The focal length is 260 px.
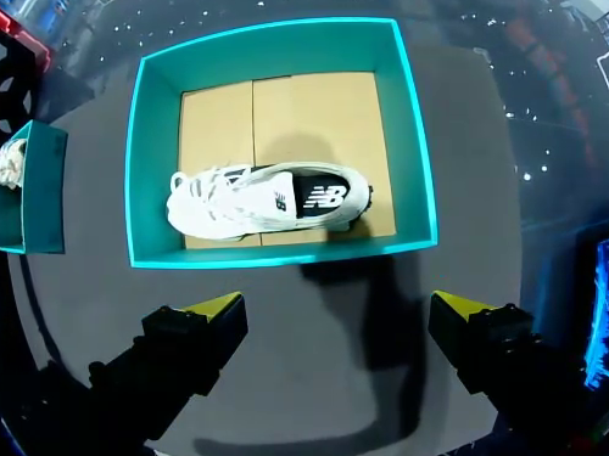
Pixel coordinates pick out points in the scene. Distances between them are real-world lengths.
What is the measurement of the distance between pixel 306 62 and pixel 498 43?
1.604 feet

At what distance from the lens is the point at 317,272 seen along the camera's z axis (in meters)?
0.402

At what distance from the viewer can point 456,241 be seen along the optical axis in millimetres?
387

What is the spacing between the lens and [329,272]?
0.401 m

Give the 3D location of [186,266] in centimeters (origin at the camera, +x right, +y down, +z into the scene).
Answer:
(-13.4, 4.6, 27.0)

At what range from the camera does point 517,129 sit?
14.60 inches

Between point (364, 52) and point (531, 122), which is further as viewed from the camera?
point (531, 122)

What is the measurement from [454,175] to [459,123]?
0.338 ft

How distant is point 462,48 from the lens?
370 mm

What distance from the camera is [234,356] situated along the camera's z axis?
0.420 meters

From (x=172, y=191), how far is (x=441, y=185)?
449 mm

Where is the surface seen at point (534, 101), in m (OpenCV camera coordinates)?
(0.523, -0.285, 0.363)

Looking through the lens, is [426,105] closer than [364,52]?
No

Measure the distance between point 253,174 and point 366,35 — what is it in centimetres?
24.6

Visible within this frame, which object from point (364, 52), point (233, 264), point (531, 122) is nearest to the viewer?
point (233, 264)

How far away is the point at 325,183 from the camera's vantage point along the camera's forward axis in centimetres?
34.7

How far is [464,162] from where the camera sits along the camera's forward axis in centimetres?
38.2

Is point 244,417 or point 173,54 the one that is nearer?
point 173,54

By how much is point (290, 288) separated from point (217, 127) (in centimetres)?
29.4

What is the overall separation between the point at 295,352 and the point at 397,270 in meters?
0.222

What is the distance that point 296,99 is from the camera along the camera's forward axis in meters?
0.389

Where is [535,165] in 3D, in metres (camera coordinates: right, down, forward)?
(0.483, -0.122, 0.371)

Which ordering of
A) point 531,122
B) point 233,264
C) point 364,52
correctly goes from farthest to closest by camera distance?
point 531,122
point 364,52
point 233,264
